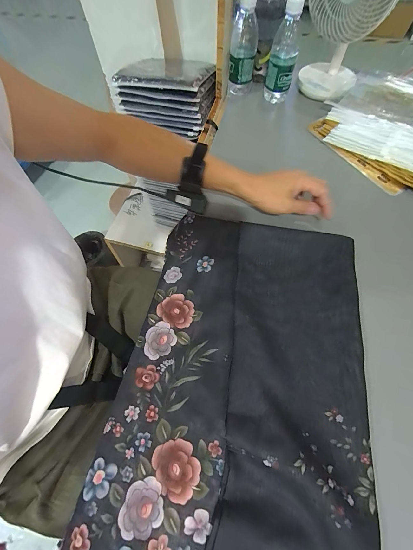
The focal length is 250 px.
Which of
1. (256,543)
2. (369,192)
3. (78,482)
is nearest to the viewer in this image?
(256,543)

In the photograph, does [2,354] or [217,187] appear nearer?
[2,354]

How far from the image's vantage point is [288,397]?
0.322m

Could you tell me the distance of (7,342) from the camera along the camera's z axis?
281 millimetres

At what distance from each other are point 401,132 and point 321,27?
0.909ft

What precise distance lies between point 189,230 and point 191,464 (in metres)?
0.331

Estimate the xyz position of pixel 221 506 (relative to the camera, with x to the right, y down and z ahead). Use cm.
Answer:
(1.6, 25.0, 27.9)

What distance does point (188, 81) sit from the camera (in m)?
0.475

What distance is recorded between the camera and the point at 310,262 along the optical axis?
1.316 ft

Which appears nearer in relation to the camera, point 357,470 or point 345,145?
point 357,470

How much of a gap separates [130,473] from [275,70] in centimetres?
75.8

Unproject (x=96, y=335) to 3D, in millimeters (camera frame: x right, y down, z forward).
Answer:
(-191, 106, 437)

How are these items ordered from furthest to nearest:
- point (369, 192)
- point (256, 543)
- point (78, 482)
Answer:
point (369, 192) > point (78, 482) > point (256, 543)

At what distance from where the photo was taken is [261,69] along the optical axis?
1.989 ft

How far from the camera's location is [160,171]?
0.397 meters

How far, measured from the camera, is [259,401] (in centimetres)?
31.6

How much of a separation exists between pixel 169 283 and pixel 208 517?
0.284m

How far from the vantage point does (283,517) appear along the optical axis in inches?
10.76

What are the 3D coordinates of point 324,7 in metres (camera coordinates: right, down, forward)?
(0.236, -0.539, 0.491)

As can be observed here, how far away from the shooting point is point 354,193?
506mm

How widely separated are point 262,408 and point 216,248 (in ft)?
0.801

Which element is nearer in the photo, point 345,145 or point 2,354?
point 2,354

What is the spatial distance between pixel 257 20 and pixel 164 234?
0.592 metres
